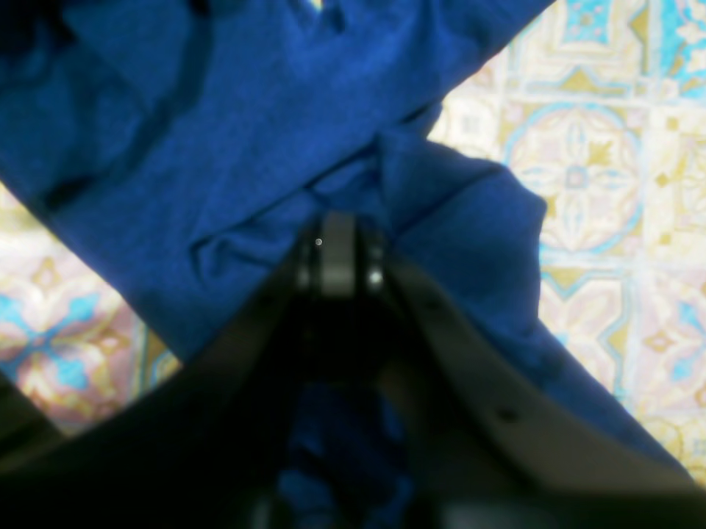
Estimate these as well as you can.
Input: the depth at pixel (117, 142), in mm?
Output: Roughly 179 mm.
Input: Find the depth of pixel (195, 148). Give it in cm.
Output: Estimated at 18.3 cm.
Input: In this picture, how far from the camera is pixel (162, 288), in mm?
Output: Somewhere near 177 mm.
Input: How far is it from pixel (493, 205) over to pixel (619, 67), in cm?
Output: Approximately 13.5 cm.
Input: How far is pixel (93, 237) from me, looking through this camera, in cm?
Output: 17.7 cm, roughly.
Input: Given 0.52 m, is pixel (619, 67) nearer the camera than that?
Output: yes
